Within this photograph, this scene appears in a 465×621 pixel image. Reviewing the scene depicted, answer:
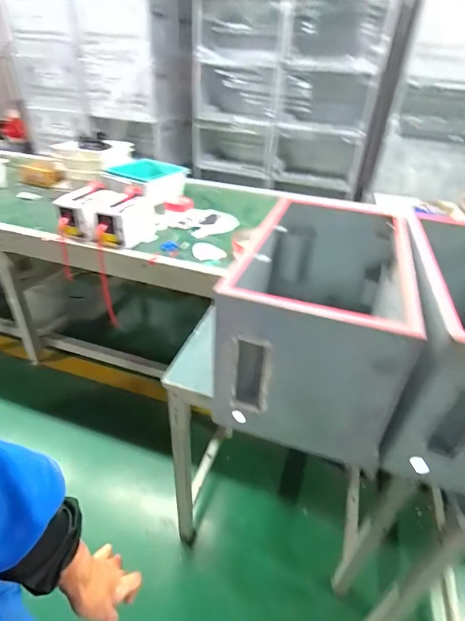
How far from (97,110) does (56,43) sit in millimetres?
377

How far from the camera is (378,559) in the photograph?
3.604 ft

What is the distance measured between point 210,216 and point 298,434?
117.7 centimetres

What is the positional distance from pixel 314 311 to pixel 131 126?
229.2 cm

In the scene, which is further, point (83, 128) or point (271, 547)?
point (83, 128)

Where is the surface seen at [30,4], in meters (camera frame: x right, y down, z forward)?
(-1.158, -1.755, 2.043)

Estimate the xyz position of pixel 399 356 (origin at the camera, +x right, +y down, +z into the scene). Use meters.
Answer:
(0.244, 0.067, 0.521)

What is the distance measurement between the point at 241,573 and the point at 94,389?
3.599 ft

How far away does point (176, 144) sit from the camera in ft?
7.969

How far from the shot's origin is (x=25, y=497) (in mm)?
312

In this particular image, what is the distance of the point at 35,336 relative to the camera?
175.8cm

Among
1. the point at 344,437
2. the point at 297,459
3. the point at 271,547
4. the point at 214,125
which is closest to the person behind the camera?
the point at 344,437

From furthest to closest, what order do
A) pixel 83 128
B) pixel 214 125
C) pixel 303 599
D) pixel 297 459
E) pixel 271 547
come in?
1. pixel 83 128
2. pixel 214 125
3. pixel 297 459
4. pixel 271 547
5. pixel 303 599

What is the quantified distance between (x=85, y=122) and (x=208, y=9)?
1.108 m

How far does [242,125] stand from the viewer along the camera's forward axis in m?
2.086

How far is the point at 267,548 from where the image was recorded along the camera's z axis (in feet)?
3.924

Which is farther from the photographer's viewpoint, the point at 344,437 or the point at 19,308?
the point at 19,308

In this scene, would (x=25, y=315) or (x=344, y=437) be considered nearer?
(x=344, y=437)

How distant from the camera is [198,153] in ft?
7.959

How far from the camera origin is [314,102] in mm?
1911

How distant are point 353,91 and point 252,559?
2.137 metres

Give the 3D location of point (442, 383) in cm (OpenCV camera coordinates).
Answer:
(30.6, 10.6, 52.0)

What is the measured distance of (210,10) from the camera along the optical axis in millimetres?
1745
